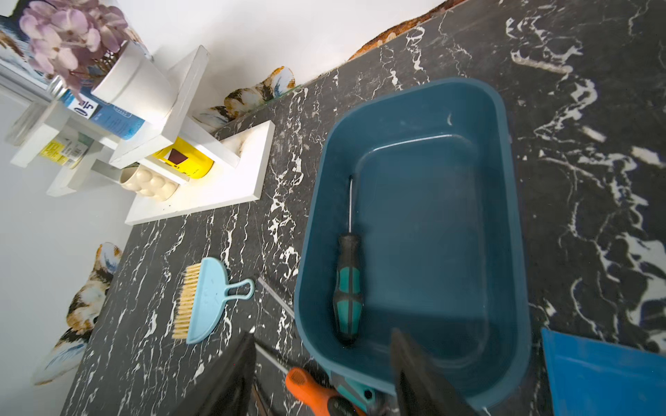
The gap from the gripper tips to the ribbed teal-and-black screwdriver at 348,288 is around 13.4 centimetres.
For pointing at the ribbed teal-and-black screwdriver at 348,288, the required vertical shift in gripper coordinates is down.
